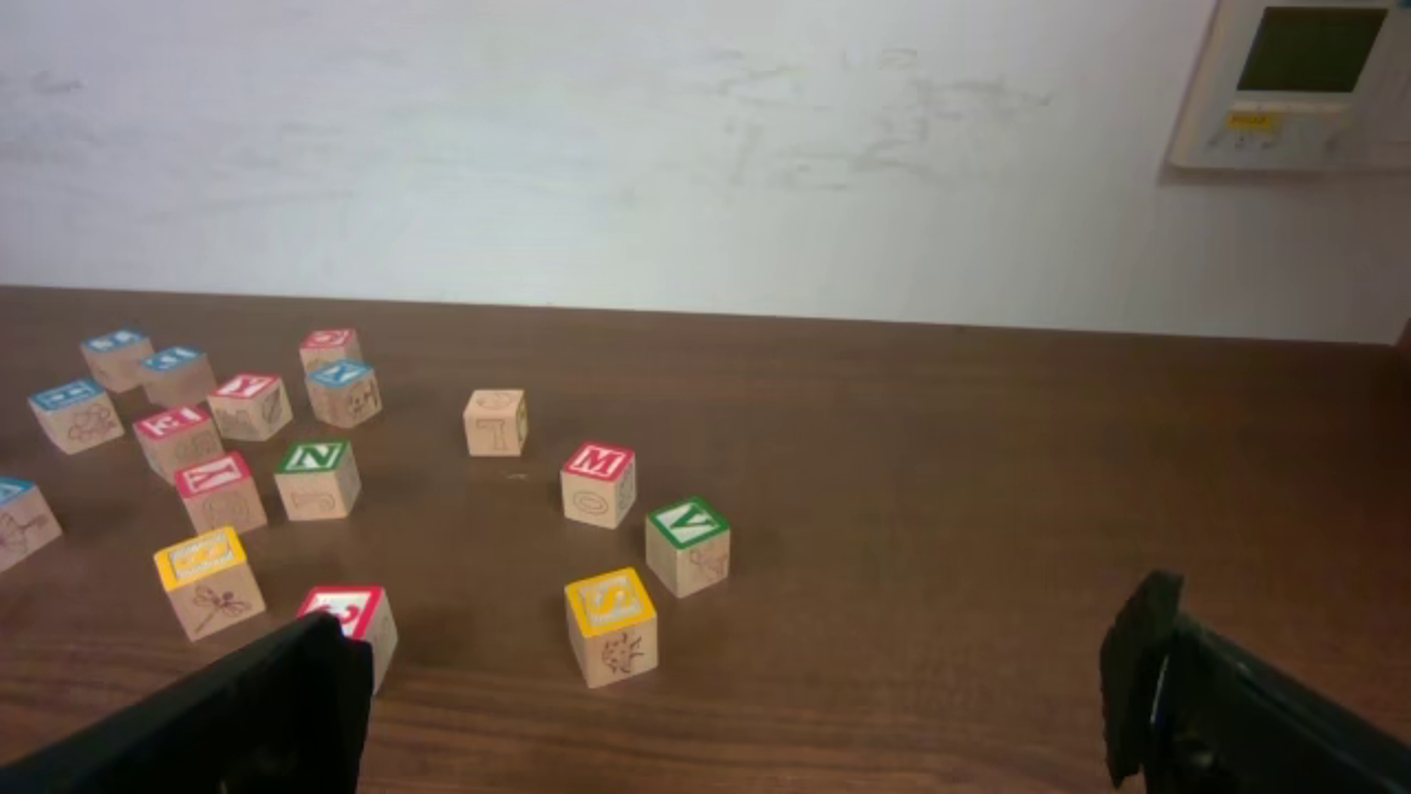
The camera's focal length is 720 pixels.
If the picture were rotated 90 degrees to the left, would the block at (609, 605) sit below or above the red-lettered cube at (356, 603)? above
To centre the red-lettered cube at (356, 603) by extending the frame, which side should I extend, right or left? left
